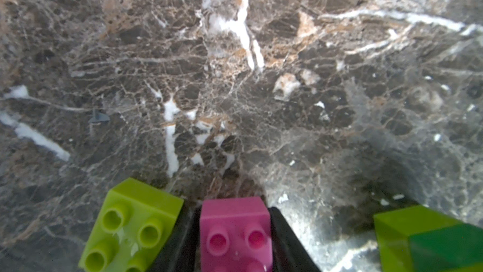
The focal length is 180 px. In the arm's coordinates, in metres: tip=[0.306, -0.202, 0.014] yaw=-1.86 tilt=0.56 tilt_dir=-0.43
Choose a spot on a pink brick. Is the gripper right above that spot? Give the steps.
Pink brick: at (235, 235)
Where the gripper would land: (229, 215)
Gap right in the image ≈ 0.001 m
Gap up in the image ≈ 0.000 m
Image right, in the arm's axes = (cos(yaw), sin(yaw)) = (cos(-1.86), sin(-1.86)) = (-0.285, -0.958)
Image up, in the arm's axes = (-sin(yaw), cos(yaw)) = (0.958, -0.285)
Move = gap right × image right + gap up × image up = 0.001 × (-0.285, -0.958) + 0.000 × (0.958, -0.285) = (0.000, -0.001) m
Goal = tip + move = (0.306, -0.202) + (0.000, -0.001) = (0.306, -0.203) m
Length of the move = √(0.000² + (-0.001)²) = 0.001 m
Lined up (within 0.02 m)? 0.001 < 0.02, so yes
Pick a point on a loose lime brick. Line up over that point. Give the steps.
Loose lime brick: at (129, 230)
Where the gripper would land: (229, 215)
Gap right in the image ≈ -0.044 m
Gap up in the image ≈ 0.004 m
Image right, in the arm's axes = (cos(yaw), sin(yaw)) = (cos(-1.86), sin(-1.86)) = (-0.285, -0.958)
Image up, in the arm's axes = (-sin(yaw), cos(yaw)) = (0.958, -0.285)
Move = gap right × image right + gap up × image up = -0.044 × (-0.285, -0.958) + 0.004 × (0.958, -0.285) = (0.016, 0.041) m
Goal = tip + move = (0.306, -0.202) + (0.016, 0.041) = (0.322, -0.161) m
Length of the move = √(0.016² + 0.041²) = 0.044 m
Lined up before moving (within 0.02 m)? 0.044 ≥ 0.02, so no
